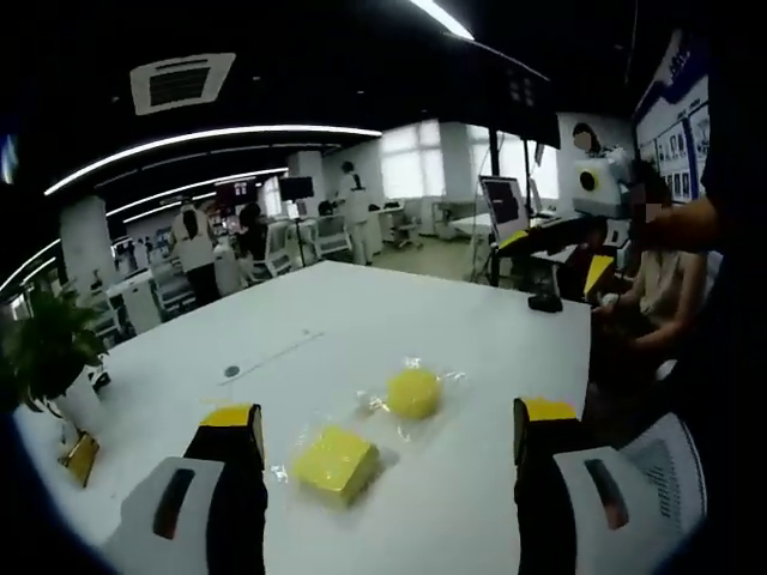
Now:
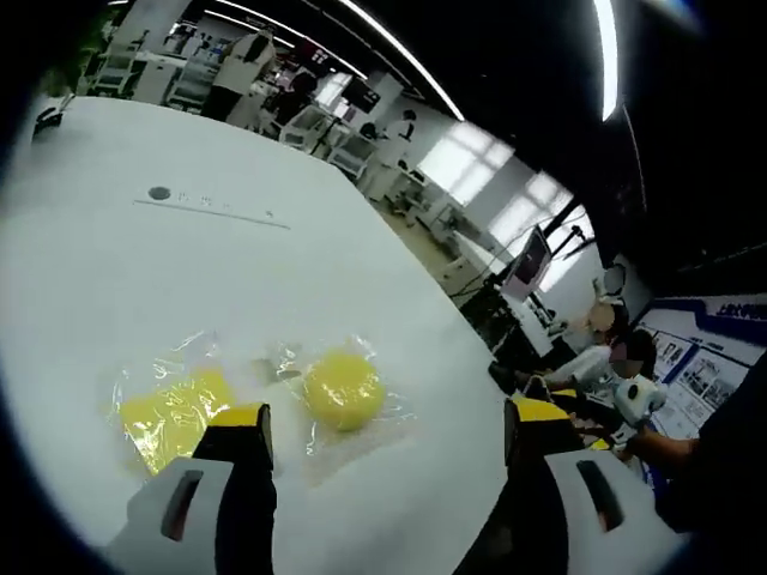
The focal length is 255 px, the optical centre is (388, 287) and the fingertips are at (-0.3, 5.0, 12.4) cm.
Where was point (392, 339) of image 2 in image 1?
[438, 342]
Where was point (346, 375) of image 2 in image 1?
[407, 383]
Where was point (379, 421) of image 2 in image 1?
[448, 396]
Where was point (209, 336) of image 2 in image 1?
[319, 413]
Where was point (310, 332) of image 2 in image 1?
[378, 374]
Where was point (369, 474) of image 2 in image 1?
[458, 432]
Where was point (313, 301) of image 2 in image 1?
[369, 358]
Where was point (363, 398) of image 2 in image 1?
[426, 389]
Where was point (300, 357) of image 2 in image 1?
[379, 394]
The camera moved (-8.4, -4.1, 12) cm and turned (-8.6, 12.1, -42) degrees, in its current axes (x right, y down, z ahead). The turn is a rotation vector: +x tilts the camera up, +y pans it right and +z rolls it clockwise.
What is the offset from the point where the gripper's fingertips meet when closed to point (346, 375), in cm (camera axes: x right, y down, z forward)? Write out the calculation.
In image 1: (407, 383)
Lens distortion: small
Without the rotation = (407, 383) rotated by (8.6, -12.1, 42) degrees = (302, 316)
Disparity in y = 316 - 375 = -59 px
Pixels from centre = 316 - 287 = 29 px
Depth = (focal length * move down - pixels from centre * move ahead) / disparity = (255 * (-4.1) - 29 * 12) / (-59) = (-1045.5 - 348) / (-59) = -1393.5 / (-59) = 23.6 cm
Right of the camera ~ -4.1 cm
Down from the camera ~ 8.6 cm
Offset = (right, down, depth) - fingertips = (-4.1, 8.6, 23.6) - (-0.3, 5.0, 12.4) = (-3.8, 3.6, 11.2) cm
Between the fingers? no
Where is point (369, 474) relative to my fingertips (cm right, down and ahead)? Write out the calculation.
In image 1: (458, 432)
Lens distortion: too large to triangulate
Depth ~ 19.8 cm
Right of the camera ~ -1.8 cm
Down from the camera ~ 18.2 cm
Offset = (right, down, depth) - fingertips = (-1.8, 18.2, 19.8) - (-0.3, 5.0, 12.4) = (-1.5, 13.2, 7.4) cm
Between the fingers? no
